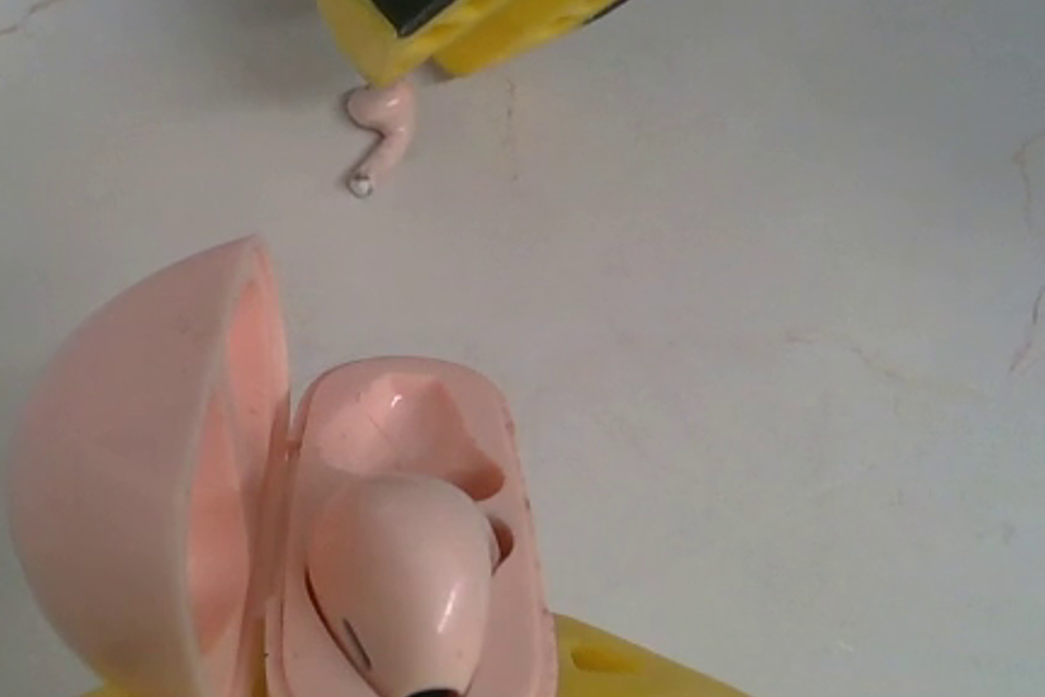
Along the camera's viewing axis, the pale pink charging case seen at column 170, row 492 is 5.7 cm out.
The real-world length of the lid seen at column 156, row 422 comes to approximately 3.2 cm.
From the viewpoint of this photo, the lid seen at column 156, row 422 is 6.2 cm away.
